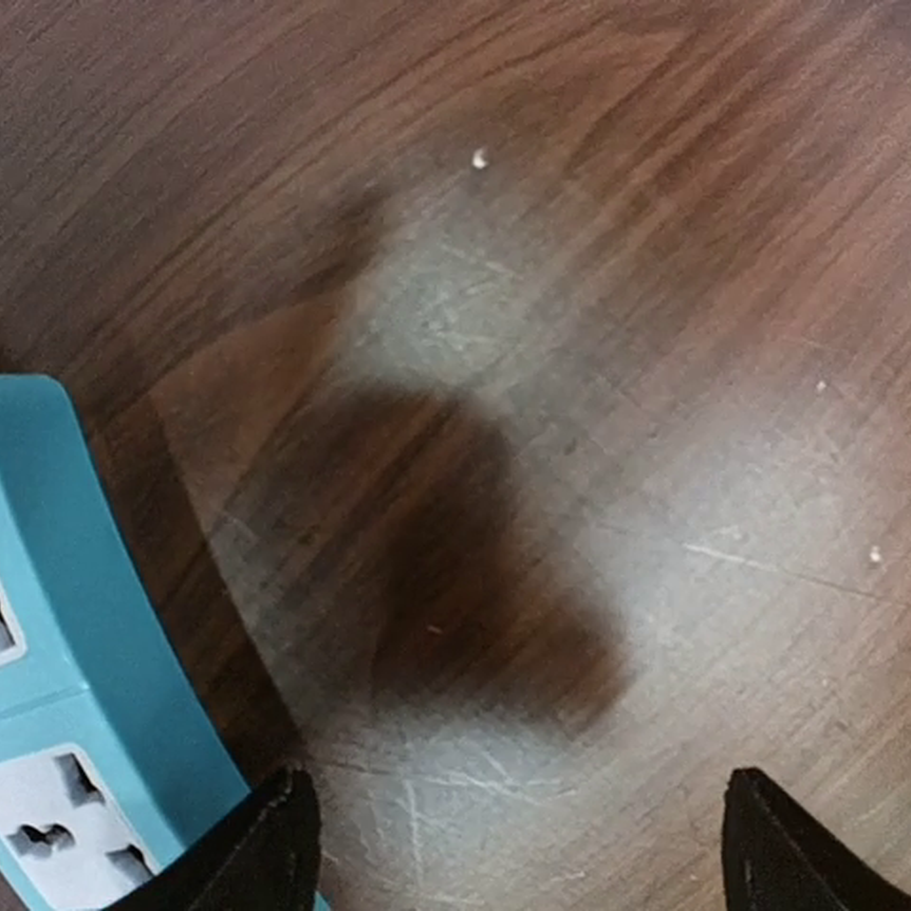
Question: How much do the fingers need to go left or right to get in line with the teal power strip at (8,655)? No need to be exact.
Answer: Probably 0.08 m left.

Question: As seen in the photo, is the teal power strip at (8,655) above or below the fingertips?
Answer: The teal power strip at (8,655) appears above the fingertips in the photo.

